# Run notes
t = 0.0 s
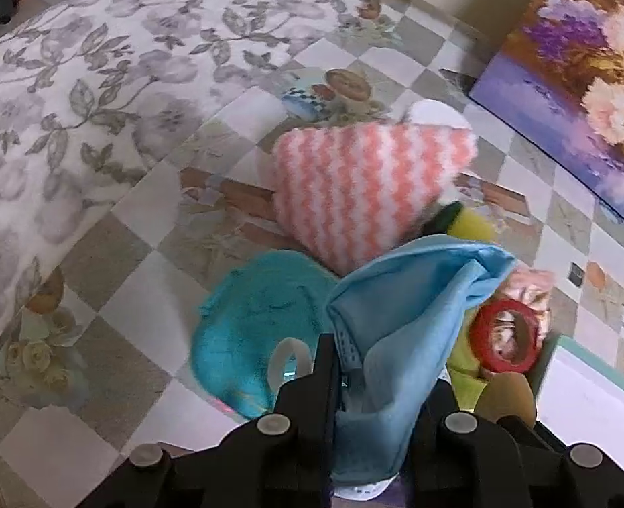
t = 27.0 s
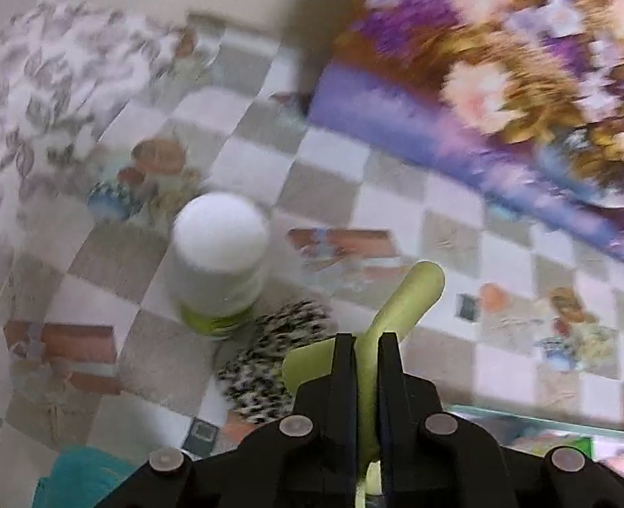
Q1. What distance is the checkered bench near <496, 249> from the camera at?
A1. ~38.0 centimetres.

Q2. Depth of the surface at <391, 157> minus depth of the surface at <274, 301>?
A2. ~10.5 centimetres.

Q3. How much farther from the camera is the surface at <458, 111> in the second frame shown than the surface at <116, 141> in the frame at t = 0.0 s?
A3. 6.4 centimetres.

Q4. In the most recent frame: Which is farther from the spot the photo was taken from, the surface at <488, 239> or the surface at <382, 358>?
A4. The surface at <488, 239>.

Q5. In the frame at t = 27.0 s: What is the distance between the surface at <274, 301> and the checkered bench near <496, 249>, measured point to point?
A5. ~22.8 centimetres.

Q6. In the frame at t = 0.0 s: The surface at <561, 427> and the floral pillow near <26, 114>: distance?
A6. ~53.3 centimetres.

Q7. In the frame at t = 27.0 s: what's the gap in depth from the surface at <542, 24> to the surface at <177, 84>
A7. ~10.4 centimetres.

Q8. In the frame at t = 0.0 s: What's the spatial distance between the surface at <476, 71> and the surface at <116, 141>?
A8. ~41.7 centimetres.

